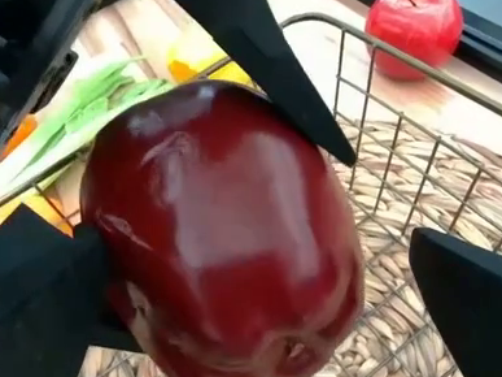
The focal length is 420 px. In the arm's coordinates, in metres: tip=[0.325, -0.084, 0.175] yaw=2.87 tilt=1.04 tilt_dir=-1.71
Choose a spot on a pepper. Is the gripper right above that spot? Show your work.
Pepper: at (225, 239)
Going straight down, the gripper lands at: (267, 241)
Error right in the picture ≈ -0.007 m
Error up in the picture ≈ -0.007 m
Picture right, in the arm's axes = (cos(yaw), sin(yaw)) = (cos(2.87), sin(2.87)) = (-0.963, 0.268)
Picture up, in the arm's axes = (-sin(yaw), cos(yaw)) = (-0.268, -0.963)
Move = error right × picture right + error up × picture up = -0.007 × (-0.963, 0.268) + (-0.007) × (-0.268, -0.963) = (0.009, 0.005) m
New position = tip + move = (0.325, -0.084) + (0.009, 0.005) = (0.334, -0.079) m
Length of the move = √(0.009² + 0.005²) = 0.010 m
Lined up (within 0.02 m)? 0.010 < 0.02, so yes
